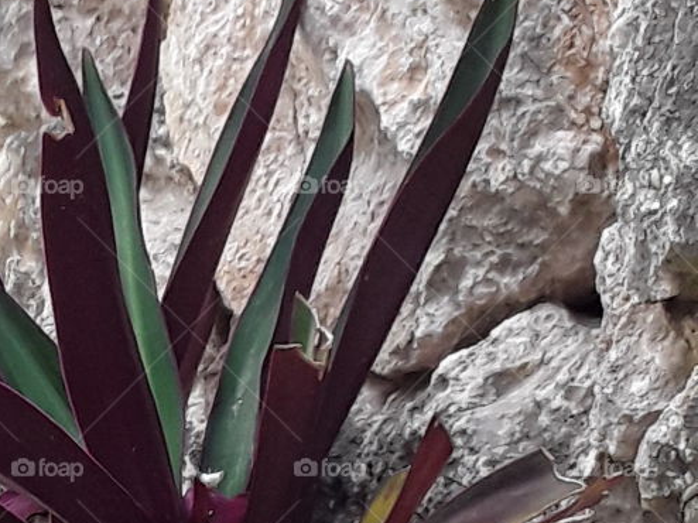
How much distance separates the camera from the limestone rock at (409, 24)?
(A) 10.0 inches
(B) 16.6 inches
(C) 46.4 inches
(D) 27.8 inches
(C) 46.4 inches
